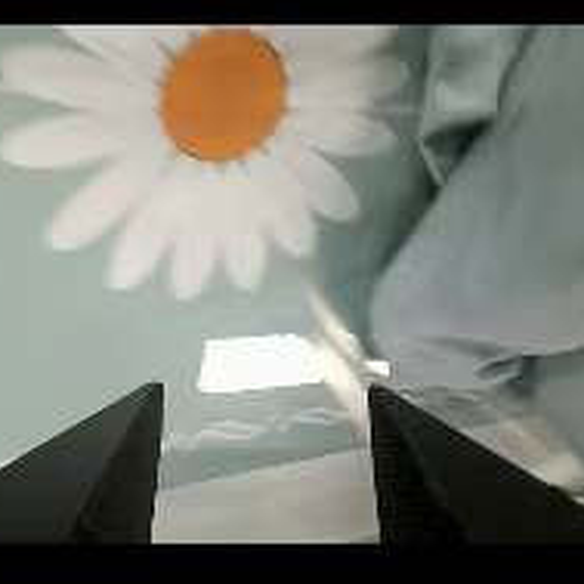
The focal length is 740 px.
Camera-to-spot at pixel x=273, y=248 range? Reply in plain English.
About 9.2in from the camera.
The spot at pixel x=307, y=397 vs the spot at pixel x=91, y=186: is the first one farther from the camera? (yes/no)
Yes.
In this picture, how far from the camera is the spot at pixel x=125, y=338? Reply in plain English.
8.7in or so.
What's the camera's distance to the spot at pixel x=350, y=508? Reply in plain English.
Depth: 11.6in.
